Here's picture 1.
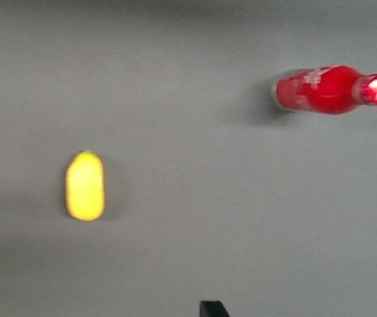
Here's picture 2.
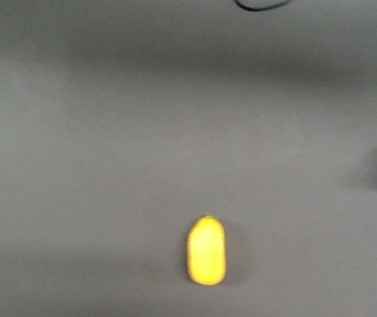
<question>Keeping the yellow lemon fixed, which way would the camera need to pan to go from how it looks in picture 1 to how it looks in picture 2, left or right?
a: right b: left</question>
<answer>b</answer>
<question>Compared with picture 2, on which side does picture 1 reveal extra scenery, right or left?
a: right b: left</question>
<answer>a</answer>
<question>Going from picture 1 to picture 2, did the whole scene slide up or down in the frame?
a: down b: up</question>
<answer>a</answer>
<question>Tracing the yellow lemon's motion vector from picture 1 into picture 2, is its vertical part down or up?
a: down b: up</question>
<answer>a</answer>
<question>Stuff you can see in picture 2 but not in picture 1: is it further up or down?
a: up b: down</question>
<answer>a</answer>
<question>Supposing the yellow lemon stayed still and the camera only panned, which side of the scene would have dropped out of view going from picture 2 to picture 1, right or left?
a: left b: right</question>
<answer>a</answer>
